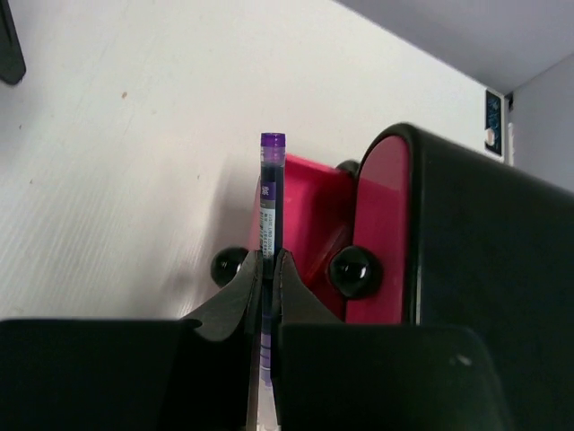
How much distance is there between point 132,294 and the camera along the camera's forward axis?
0.287 metres

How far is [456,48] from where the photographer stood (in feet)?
1.802

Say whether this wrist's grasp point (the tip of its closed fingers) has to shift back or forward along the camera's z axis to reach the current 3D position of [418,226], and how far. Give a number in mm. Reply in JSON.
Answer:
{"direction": "forward", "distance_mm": 27}

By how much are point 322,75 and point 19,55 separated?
1.038 feet

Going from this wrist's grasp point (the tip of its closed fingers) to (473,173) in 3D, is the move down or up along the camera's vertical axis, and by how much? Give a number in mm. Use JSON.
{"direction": "up", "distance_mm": 44}

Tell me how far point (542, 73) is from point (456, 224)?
0.544 meters

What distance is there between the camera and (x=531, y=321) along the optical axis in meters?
0.189

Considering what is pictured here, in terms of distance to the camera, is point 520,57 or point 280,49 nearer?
point 280,49

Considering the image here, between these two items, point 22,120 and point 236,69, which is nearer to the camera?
point 22,120

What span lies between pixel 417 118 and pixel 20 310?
47.3 cm

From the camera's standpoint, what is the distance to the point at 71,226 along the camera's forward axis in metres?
0.283

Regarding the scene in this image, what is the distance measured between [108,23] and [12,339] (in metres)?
0.394

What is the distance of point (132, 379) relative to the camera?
0.030 meters

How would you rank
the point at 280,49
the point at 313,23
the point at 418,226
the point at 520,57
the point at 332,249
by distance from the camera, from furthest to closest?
the point at 520,57 → the point at 313,23 → the point at 280,49 → the point at 332,249 → the point at 418,226

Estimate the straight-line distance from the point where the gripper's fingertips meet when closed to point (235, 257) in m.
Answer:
0.080

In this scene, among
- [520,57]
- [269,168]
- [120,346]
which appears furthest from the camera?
[520,57]

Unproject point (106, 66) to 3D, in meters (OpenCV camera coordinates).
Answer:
(-0.169, -0.144, 0.325)

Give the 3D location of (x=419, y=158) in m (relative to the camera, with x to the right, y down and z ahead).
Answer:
(0.072, -0.034, 0.192)

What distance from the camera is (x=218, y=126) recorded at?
35.4cm

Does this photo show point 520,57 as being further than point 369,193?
Yes

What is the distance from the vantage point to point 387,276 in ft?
0.603

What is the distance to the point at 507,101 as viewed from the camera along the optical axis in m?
0.580

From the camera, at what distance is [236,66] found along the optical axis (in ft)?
1.243

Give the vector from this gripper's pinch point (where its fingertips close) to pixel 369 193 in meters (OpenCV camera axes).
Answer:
(0.059, -0.034, 0.075)

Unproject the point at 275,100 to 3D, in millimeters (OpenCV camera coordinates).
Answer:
(-13, -133, 388)

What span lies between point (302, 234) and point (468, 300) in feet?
0.421

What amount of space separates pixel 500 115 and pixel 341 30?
0.289 meters
